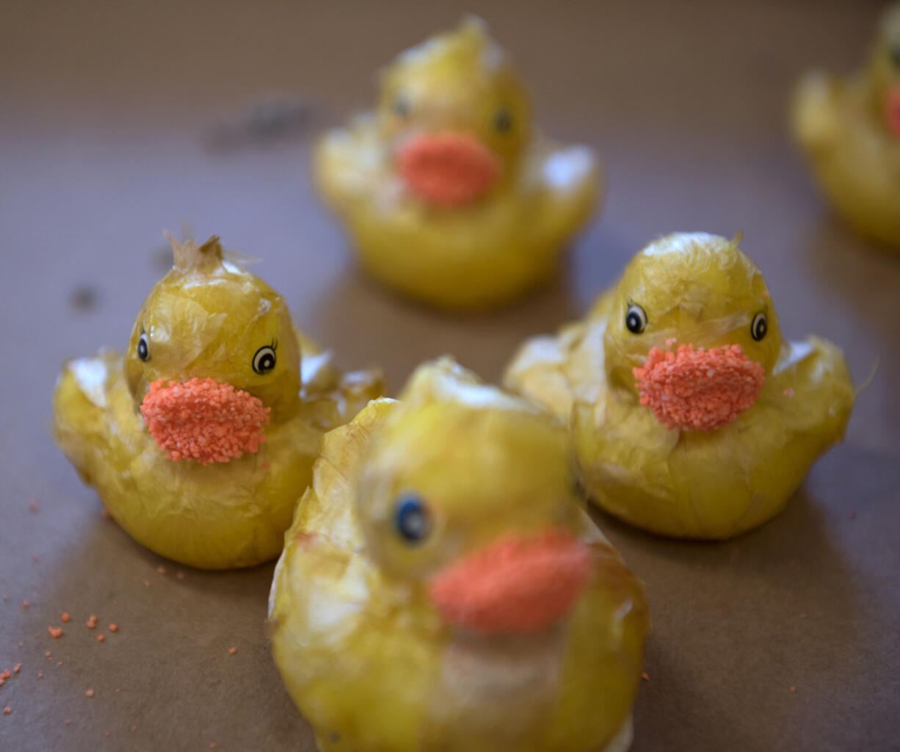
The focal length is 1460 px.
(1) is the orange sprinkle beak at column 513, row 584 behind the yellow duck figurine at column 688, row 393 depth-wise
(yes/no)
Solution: No.
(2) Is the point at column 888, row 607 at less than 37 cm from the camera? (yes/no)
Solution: Yes.
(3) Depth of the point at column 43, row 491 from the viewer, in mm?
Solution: The camera is 289 mm from the point at column 43, row 491.
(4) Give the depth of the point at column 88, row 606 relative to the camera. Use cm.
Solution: Close to 26.6 cm.
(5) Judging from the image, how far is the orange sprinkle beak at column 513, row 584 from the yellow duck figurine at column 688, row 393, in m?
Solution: Best guess: 0.064 m.
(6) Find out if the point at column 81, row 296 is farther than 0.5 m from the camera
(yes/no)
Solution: No.
